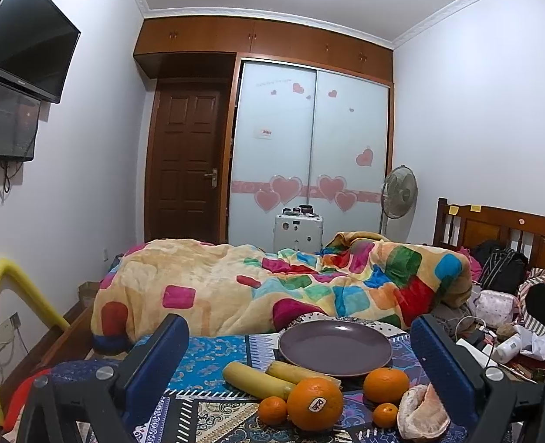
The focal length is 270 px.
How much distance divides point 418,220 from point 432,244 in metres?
0.302

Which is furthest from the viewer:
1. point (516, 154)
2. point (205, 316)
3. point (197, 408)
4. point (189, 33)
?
point (189, 33)

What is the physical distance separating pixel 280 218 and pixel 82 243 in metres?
1.487

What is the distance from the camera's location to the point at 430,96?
175.4 centimetres

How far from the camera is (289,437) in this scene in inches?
8.93

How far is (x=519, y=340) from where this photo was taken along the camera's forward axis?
0.515 m

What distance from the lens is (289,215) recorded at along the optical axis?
6.670 ft

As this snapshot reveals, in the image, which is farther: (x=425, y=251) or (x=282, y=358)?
(x=425, y=251)

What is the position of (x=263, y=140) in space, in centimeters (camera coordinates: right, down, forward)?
(-8.7, -70.2, 224.2)

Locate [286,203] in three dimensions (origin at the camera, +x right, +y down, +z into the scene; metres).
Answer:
(0.120, -0.156, 2.328)

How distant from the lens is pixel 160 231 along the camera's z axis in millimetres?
2773

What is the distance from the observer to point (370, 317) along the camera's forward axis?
689 mm

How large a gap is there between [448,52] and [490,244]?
153.0 cm

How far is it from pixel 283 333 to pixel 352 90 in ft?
8.006

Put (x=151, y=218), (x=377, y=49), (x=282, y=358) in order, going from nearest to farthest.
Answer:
(x=282, y=358) < (x=377, y=49) < (x=151, y=218)

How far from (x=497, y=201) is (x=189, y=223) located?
275.3cm

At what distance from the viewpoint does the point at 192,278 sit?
2.585ft

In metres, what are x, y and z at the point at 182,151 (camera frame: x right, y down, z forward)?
(-0.977, -0.753, 2.709)

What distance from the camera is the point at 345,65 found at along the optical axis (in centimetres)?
220.9

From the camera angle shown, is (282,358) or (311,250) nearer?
(282,358)

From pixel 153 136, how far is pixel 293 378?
2928mm

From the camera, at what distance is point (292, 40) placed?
2.106m
